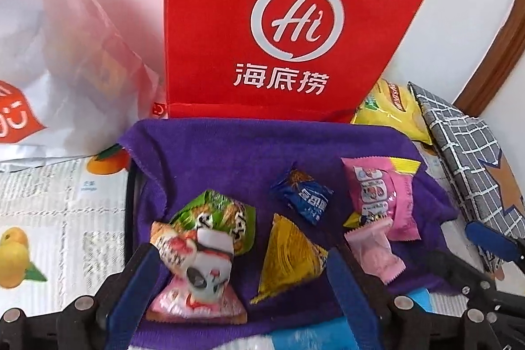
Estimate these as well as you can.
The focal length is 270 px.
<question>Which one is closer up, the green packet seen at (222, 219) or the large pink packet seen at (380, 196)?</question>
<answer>green packet</answer>
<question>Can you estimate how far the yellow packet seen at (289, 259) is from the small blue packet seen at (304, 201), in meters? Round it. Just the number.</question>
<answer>0.08</answer>
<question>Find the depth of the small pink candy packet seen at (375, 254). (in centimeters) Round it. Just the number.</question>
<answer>23</answer>
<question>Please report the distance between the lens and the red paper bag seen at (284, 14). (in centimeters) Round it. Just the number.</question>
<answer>20</answer>
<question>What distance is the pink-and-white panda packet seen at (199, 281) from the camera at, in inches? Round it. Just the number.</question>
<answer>6</answer>
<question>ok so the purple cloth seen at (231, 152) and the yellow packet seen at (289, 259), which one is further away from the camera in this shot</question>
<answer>purple cloth</answer>
